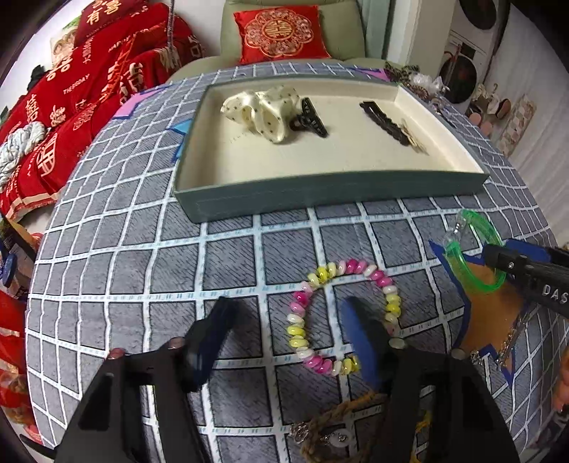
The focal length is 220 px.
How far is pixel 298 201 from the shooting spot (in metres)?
0.150

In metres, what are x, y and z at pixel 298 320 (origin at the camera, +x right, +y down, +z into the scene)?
(0.006, 0.042, 0.114)

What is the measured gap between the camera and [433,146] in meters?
0.214

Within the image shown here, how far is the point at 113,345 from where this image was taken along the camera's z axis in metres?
0.105

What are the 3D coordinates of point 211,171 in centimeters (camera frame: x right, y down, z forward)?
(-6.6, -6.3, 17.5)

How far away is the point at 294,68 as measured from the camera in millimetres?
346

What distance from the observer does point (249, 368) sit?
0.348ft

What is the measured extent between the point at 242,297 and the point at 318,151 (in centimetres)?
14.3

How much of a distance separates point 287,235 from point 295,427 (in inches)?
4.73

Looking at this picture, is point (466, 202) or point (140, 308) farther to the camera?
point (466, 202)

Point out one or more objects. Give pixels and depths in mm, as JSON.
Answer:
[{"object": "table", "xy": [142, 249], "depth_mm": 142}]

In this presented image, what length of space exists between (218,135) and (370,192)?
0.163m

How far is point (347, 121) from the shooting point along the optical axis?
0.220m

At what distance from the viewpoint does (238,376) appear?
0.340 feet

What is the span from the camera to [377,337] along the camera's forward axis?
7.5 centimetres

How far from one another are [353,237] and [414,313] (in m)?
0.067

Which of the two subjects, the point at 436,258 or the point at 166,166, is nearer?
the point at 436,258

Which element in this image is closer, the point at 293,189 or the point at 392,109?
the point at 293,189
